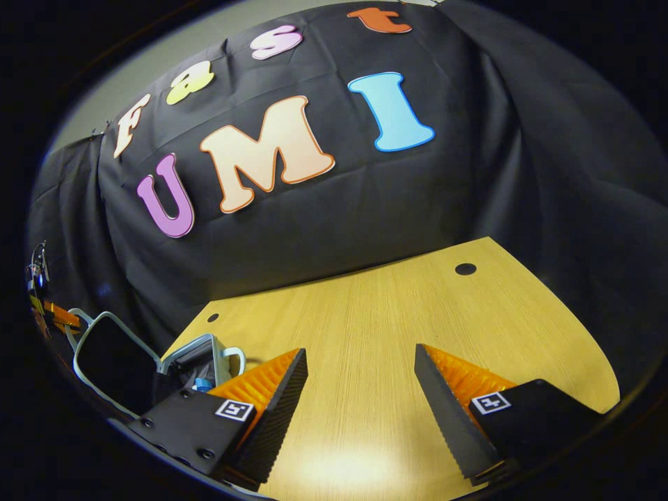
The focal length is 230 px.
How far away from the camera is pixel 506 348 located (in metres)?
0.25

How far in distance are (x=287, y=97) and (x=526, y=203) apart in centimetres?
85.4

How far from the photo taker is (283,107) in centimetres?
50.8

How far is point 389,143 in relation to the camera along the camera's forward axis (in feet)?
1.70

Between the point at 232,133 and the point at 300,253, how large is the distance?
1.565 feet

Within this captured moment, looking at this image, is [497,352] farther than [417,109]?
No

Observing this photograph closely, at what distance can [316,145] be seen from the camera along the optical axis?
53.8cm

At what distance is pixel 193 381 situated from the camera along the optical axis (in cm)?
37.9

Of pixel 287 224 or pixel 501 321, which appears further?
pixel 287 224

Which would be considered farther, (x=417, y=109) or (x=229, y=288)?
(x=229, y=288)

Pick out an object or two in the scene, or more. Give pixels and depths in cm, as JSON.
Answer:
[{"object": "wooden table", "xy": [385, 313], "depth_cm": 46.4}]

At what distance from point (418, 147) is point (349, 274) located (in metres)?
0.47

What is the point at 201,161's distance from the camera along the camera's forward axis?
55.8 centimetres

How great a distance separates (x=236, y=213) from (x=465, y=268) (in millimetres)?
660

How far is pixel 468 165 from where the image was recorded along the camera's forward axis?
1.694ft

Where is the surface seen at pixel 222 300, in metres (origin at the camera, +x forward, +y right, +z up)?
(0.787, -0.449, -0.217)

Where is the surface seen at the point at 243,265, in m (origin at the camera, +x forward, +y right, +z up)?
(0.682, -0.297, -0.053)

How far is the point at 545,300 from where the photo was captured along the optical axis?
27.7 centimetres
